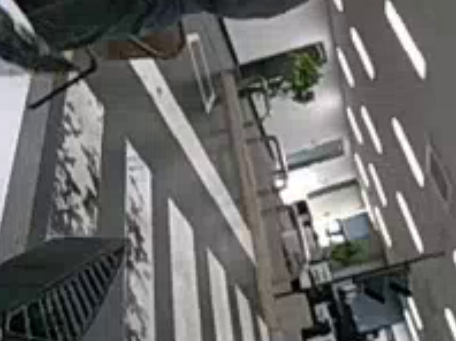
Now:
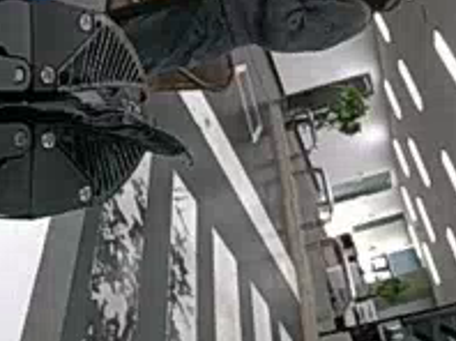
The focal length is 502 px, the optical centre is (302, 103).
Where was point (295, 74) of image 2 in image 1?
[249, 44]
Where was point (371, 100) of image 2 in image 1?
[325, 68]
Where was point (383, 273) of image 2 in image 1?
[337, 237]
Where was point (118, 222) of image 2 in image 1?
[71, 192]
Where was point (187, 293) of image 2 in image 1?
[144, 260]
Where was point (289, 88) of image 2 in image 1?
[242, 58]
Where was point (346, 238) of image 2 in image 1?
[301, 204]
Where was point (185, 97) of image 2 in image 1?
[136, 66]
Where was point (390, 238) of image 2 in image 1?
[343, 203]
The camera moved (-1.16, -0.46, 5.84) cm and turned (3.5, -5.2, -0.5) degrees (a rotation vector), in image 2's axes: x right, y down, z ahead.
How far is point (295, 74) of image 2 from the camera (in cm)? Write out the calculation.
Same point in image 1: (249, 44)
Lens distortion: small
Without the rotation = (249, 44) rotated by (-3.5, 5.2, 0.5) degrees = (295, 75)
Parallax in y = 75 − 74 = 1 px, too small to triangulate
Depth by eye ≈ 984.9 cm
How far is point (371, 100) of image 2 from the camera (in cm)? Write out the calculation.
Same point in image 1: (325, 68)
Lens distortion: small
Without the rotation = (325, 68) rotated by (-3.5, 5.2, 0.5) degrees = (371, 99)
Parallax in y = 99 − 100 = -1 px, too small to triangulate
Depth by eye ≈ 975.9 cm
